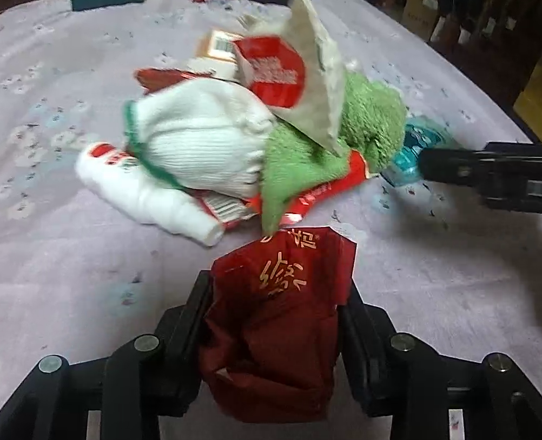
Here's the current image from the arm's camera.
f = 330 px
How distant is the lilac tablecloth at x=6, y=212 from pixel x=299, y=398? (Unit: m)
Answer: Approximately 0.21 metres.
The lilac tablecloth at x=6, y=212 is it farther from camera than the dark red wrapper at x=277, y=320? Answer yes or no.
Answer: Yes
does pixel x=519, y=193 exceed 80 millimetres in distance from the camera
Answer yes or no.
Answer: Yes
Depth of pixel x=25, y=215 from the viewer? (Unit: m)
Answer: It's 0.17 metres away.
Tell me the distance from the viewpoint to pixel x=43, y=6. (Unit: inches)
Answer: I'd say 19 inches.
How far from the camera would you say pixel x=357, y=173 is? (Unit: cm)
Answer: Looks like 17 centimetres.
